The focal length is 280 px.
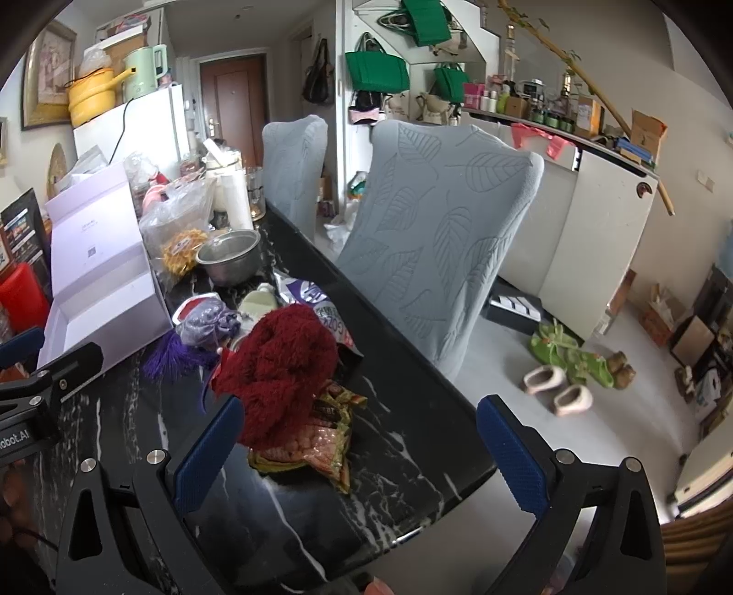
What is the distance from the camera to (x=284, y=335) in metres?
0.178

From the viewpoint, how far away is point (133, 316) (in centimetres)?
25.8

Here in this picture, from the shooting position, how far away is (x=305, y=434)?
0.602ft

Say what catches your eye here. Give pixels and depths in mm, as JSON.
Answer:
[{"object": "snack packet", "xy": [316, 440], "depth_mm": 180}]

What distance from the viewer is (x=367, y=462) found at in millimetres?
199

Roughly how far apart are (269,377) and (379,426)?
10.7 centimetres

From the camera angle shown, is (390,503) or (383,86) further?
(383,86)

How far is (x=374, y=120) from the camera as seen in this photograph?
164.4 centimetres

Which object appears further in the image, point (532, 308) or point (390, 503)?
point (532, 308)

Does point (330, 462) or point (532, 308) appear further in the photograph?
point (532, 308)

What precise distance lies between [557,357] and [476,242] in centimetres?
106.2

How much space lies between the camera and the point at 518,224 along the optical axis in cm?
38.8

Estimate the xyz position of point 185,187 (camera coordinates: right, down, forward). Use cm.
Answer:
(-32.4, -23.2, 41.4)

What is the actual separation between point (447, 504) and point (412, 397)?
4.05 inches

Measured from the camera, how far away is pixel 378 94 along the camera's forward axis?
155.5 cm

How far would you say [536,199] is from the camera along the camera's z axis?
3.648 ft

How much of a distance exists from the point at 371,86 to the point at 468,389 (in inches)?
74.10

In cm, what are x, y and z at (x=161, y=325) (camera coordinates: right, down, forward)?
(-25.2, 1.6, 29.4)
